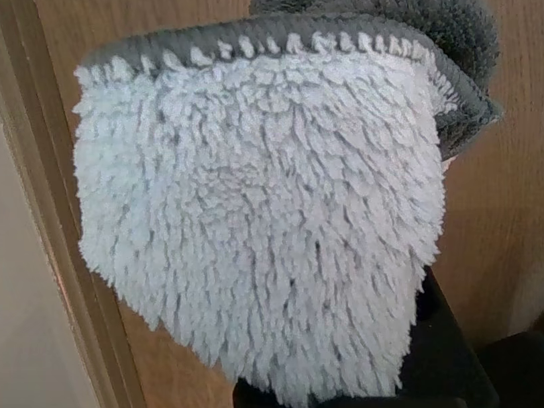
Find out if the point at (49,196) is farther than 260 mm from the camera
Return a boolean. true
Where along the depth axis is the surface at (140,378), counting from the camera in mm? Leave out the unit. 604
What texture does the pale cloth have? Fluffy, shaggy pile
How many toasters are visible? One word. Zero
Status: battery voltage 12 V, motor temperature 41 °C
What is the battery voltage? The battery voltage is 12 V.
Any idea how far the surface at (45,286) is from the point at (49,196) in mm? Leave out the unit. 94
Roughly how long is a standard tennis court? About 24 metres
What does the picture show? A fluffy white cloth with a grey stitched edge is seen close up in front of a brown wood-grain surface, with dark gripper parts below it.
Is the surface at (525,41) less than 200 mm away from where the picture was taken? Return a boolean. false
